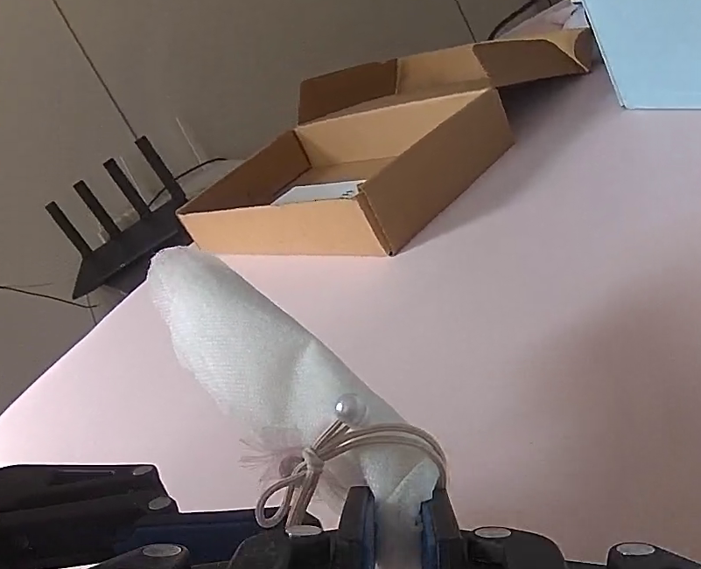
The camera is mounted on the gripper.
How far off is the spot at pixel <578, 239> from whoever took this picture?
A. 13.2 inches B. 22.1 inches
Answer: A
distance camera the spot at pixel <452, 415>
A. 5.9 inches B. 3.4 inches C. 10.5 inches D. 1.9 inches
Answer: C
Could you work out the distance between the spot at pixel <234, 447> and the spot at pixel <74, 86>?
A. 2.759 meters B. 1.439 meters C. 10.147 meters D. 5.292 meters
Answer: B
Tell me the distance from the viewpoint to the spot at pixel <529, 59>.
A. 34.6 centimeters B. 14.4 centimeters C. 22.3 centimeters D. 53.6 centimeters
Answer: D
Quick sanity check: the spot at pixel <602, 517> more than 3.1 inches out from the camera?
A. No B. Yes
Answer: B
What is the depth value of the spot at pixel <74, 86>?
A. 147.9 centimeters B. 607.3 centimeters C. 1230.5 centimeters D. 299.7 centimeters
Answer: A
